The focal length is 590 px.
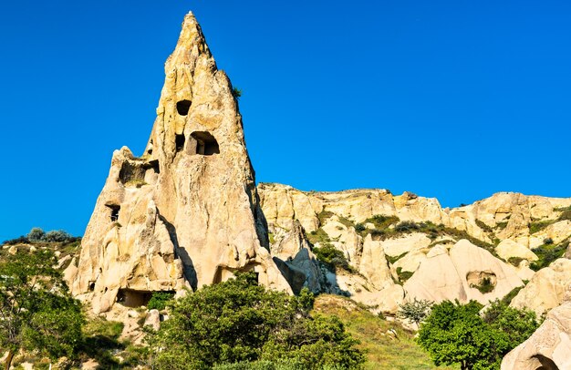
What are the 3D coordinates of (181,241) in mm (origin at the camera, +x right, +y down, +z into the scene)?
(-6525, 3536, 37375)

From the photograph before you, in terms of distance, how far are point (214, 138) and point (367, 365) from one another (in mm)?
19404

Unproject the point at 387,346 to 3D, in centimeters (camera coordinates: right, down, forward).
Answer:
(586, 933, 3416)

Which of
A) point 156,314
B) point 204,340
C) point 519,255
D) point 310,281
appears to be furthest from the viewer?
point 519,255

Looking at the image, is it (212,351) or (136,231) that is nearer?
(212,351)

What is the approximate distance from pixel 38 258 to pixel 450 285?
34.3m

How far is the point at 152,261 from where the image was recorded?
35219 millimetres

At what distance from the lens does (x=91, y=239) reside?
126 ft

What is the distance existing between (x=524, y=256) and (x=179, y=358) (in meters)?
58.0

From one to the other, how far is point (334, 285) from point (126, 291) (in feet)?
71.5

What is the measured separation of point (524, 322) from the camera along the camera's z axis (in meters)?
29.1

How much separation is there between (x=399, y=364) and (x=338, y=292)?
22011 mm

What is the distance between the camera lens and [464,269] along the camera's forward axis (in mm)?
51719

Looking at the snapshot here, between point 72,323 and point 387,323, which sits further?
point 387,323

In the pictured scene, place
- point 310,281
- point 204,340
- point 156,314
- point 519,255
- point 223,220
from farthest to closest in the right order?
point 519,255, point 310,281, point 223,220, point 156,314, point 204,340

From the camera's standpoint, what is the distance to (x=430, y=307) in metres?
44.8

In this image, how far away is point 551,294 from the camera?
37656mm

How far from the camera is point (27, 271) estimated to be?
1051 inches

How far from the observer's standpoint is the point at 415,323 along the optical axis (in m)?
44.0

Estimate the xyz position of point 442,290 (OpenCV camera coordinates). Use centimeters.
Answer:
(1317, 882, 4962)

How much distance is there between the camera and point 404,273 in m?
66.2

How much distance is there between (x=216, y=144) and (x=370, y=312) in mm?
16342

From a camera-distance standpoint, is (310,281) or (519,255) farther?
(519,255)
